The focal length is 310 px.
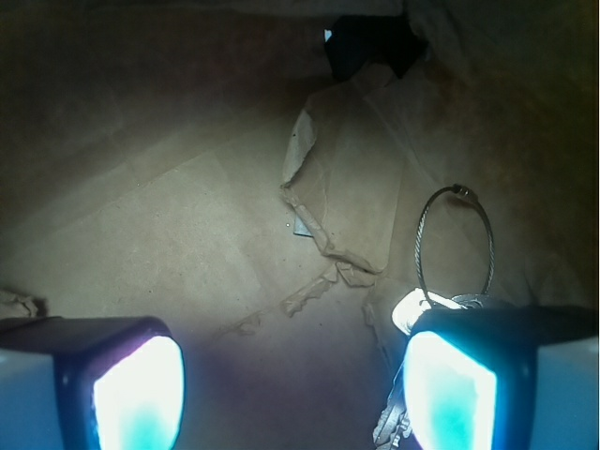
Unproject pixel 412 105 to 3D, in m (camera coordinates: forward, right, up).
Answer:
(0.124, 0.052, 0.051)

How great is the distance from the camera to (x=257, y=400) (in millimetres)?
105

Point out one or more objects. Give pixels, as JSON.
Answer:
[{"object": "thin wire ring", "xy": [457, 239]}, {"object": "silver keys", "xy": [441, 301]}]

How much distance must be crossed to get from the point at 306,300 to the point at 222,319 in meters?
0.031

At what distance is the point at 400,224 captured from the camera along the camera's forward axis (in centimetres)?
12.3

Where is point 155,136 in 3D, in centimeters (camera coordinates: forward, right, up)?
(11.7, -5.0, 3.6)

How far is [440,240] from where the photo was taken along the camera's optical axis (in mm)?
123

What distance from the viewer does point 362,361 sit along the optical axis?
0.112 m

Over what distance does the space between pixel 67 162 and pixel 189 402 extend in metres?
0.095

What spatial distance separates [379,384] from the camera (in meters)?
0.111

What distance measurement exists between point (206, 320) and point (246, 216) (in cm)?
4.1

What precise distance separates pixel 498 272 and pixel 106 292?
0.488 ft

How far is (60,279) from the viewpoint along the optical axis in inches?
4.09

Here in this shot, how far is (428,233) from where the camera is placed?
0.123 meters

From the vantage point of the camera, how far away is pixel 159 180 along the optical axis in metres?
0.117
